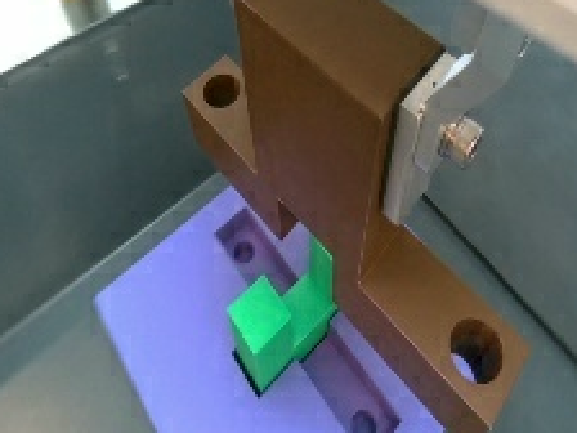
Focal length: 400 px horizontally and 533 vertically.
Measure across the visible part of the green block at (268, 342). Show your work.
Physical span ≈ 5.6 cm
Edges: (238, 300), (285, 365)
Span in the image = √((285 - 238)² + (365 - 300)²) = 80 px
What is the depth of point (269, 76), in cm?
13.4
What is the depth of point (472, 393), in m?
0.14
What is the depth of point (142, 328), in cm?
30.4
